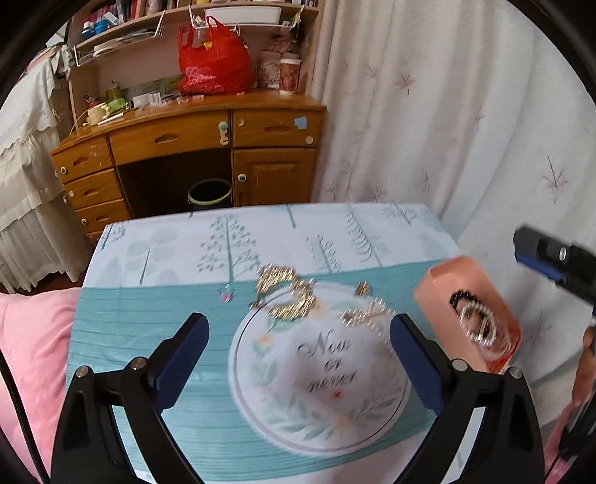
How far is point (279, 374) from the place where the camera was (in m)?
0.211

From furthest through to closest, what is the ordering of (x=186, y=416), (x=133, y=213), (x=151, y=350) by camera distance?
(x=133, y=213)
(x=151, y=350)
(x=186, y=416)

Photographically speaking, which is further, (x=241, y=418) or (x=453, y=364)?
(x=241, y=418)

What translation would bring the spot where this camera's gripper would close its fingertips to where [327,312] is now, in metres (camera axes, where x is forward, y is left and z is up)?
(0.135, -0.037, -0.037)

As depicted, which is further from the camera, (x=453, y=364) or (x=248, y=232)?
(x=248, y=232)

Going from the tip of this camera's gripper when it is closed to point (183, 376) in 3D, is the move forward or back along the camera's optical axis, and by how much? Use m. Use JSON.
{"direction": "back", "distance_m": 0.056}

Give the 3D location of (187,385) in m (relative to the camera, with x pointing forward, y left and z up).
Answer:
(0.187, 0.111, -0.136)

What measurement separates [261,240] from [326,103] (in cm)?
71.6

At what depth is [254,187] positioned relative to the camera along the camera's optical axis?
0.934 meters

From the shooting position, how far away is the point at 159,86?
0.835 metres

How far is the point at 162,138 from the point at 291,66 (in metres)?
0.595

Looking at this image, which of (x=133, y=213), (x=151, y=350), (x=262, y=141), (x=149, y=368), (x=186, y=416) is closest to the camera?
(x=149, y=368)

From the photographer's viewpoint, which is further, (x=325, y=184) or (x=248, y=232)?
(x=325, y=184)

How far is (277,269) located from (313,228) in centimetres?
10.3

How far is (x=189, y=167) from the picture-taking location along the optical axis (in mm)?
1130

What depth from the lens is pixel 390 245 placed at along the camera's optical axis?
1.170 ft

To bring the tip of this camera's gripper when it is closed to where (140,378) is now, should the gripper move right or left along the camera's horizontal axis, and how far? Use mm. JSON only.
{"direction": "left", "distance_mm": 53}

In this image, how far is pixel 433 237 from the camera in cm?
38.9

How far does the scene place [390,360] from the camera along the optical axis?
22.9 centimetres

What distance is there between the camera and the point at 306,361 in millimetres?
223

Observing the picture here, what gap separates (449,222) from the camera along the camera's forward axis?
0.441 metres

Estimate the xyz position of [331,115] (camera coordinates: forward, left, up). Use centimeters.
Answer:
(73.9, -12.9, 51.1)

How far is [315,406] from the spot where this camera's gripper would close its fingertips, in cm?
13.4

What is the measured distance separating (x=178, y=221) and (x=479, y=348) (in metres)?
0.495

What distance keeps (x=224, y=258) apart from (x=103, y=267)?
0.666 ft

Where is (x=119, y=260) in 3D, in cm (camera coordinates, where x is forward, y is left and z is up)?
(27.1, 26.8, -1.2)

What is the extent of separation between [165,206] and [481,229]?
1496 mm
